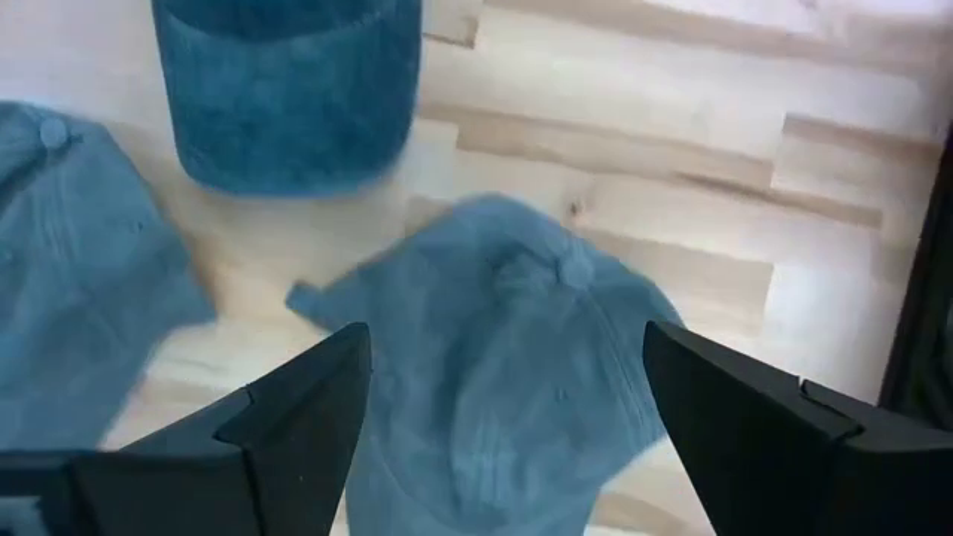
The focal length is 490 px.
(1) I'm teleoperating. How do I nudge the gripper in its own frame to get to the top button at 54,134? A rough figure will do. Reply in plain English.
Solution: To bring the fingertips to the top button at 54,134, the gripper must move 23 cm to the left, 3 cm up and 16 cm forward.
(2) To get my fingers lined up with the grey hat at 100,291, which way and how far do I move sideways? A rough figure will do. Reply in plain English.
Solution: To line the gripper up with the grey hat at 100,291, it needs to move 19 cm to the left.
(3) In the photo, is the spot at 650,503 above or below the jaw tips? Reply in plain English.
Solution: The spot at 650,503 appears below the jaw tips in the photo.
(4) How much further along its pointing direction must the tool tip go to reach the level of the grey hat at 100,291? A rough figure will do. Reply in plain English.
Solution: Along the tool axis, the grey hat at 100,291 sits beyond the tool tip by 12 cm.
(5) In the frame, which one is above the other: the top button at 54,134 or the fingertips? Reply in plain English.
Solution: The top button at 54,134 appears above the fingertips in the frame.
